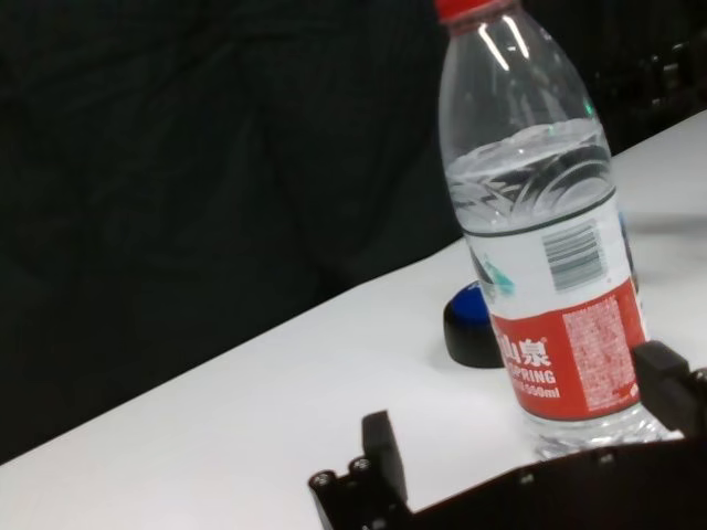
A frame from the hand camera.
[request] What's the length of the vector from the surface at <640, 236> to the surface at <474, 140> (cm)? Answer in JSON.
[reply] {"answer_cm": 33.3}
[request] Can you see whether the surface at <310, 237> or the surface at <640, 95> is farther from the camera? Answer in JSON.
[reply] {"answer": "surface at <310, 237>"}
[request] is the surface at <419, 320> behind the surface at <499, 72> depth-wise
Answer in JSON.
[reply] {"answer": true}
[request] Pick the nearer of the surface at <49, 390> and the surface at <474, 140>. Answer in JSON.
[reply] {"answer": "surface at <474, 140>"}
